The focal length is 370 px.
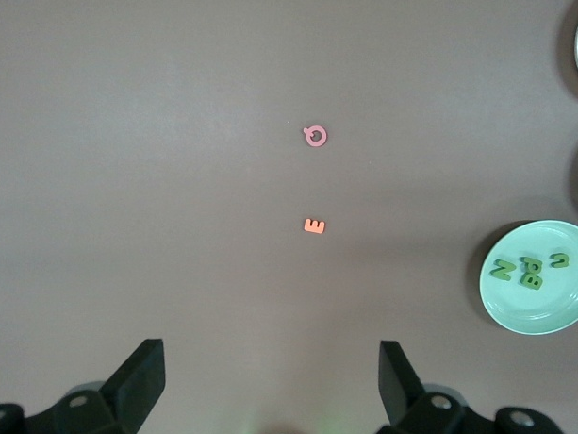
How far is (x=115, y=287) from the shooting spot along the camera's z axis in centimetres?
66.1

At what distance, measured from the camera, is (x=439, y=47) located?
55.4cm

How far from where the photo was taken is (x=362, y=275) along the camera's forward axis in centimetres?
63.0

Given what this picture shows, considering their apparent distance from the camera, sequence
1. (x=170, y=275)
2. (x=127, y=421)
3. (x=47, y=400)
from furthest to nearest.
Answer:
(x=47, y=400) > (x=170, y=275) > (x=127, y=421)

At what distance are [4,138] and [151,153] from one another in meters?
0.252

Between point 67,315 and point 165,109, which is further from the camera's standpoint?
point 67,315

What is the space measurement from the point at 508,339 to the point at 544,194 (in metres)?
0.260

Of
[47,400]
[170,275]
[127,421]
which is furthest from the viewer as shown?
[47,400]

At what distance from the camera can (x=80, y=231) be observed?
25.35 inches

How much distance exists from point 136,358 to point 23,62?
2.181ft

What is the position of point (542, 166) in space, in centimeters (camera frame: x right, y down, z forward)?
(40.9, -8.1, 57.9)

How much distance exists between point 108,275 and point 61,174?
19.1 centimetres

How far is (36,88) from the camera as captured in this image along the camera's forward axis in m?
0.600

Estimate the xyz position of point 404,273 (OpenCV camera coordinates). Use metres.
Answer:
(0.198, 0.097, 0.625)

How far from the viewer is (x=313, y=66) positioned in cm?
57.0

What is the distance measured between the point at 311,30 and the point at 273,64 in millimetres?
76

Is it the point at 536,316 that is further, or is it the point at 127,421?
the point at 536,316

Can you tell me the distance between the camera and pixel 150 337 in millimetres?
676

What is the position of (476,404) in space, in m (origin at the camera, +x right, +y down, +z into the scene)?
(0.350, 0.349, 0.665)

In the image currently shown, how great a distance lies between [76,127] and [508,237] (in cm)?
73.5

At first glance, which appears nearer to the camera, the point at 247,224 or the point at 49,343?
the point at 247,224

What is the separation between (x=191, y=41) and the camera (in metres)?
0.573

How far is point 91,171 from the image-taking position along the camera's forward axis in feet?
2.040
